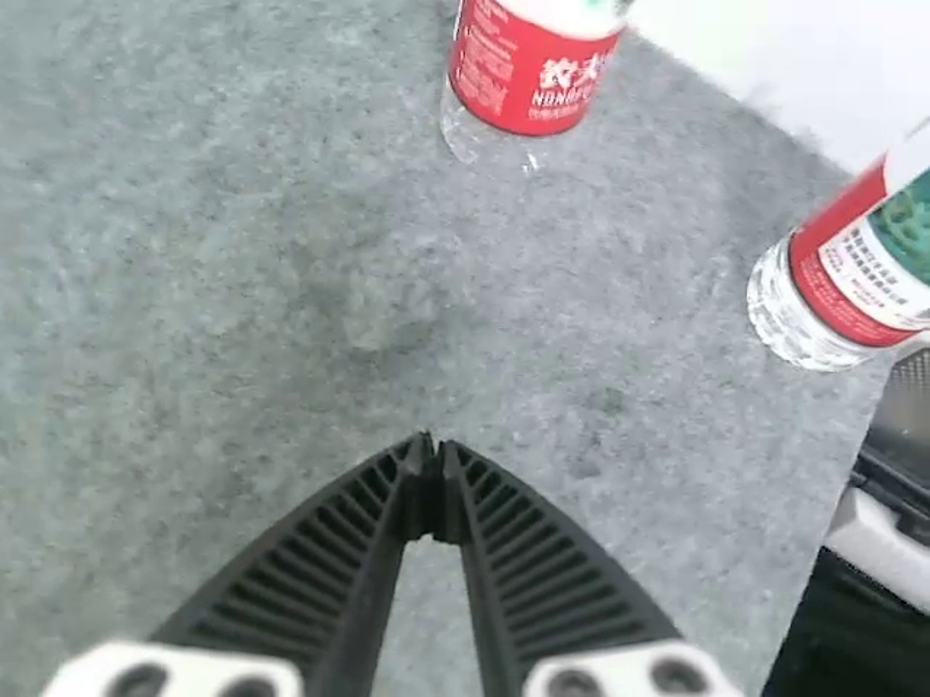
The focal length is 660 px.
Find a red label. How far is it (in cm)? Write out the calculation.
Pixel: (525, 79)
Edges: (452, 54), (595, 88)
Apparent size = sqrt((595 - 452)^2 + (88 - 54)^2) = 147 px
Real size ≈ 5.6 cm
Depth = focal length * real size / apparent size = 660 * 5.6 / 147 = 25.1 cm
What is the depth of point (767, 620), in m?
0.24
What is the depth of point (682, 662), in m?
0.07
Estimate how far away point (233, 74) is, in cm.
28.5
